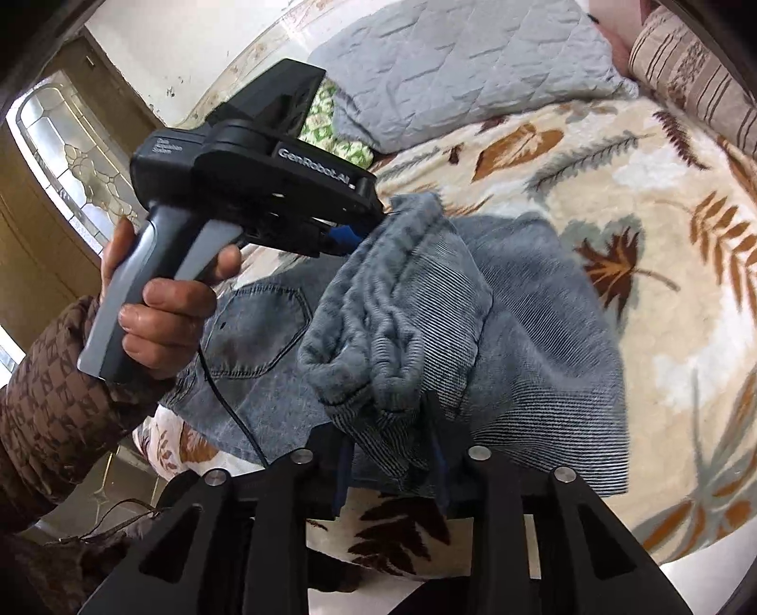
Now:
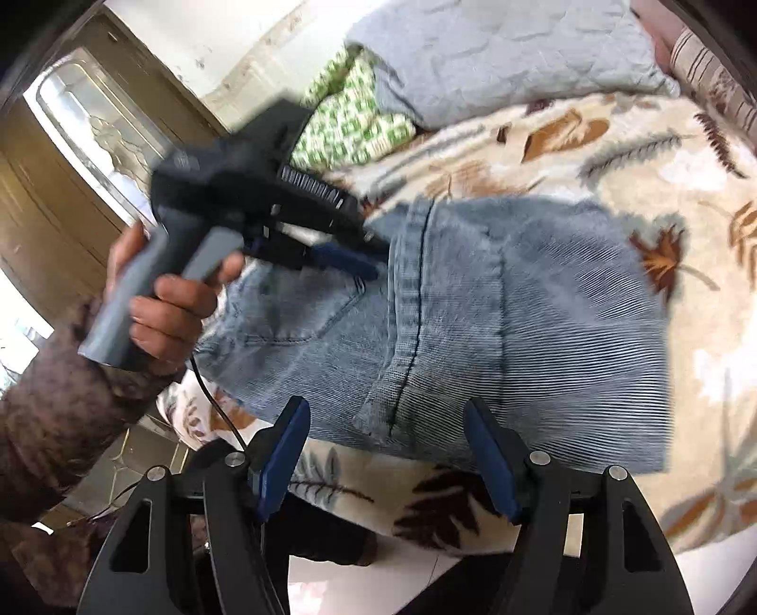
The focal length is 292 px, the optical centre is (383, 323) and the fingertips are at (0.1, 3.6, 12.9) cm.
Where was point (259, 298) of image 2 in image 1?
[217, 334]
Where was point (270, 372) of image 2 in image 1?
[226, 405]
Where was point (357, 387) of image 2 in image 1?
[304, 416]
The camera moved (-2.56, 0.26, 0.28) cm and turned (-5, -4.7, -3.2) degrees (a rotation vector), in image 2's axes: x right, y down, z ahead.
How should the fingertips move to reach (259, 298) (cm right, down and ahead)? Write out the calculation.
Match in image 1: (217, 334)
Lens distortion: too large to triangulate
Depth by eye ≈ 29.2 cm
Right of the camera ≈ -13.2 cm
Down from the camera ≈ -2.7 cm
From the fingertips = (right, down, depth) - fingertips = (-13.2, -2.7, 29.2) - (0.1, 3.6, 12.9) = (-13.3, -6.3, 16.3) cm
Between the fingers? no
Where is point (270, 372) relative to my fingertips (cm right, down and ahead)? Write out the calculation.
Match in image 1: (226, 405)
Lens distortion: too large to triangulate
Depth by eye ≈ 24.4 cm
Right of the camera ≈ -10.0 cm
Down from the camera ≈ 4.3 cm
From the fingertips = (right, down, depth) - fingertips = (-10.0, 4.3, 24.4) - (0.1, 3.6, 12.9) = (-10.1, 0.7, 11.5) cm
Between the fingers? no
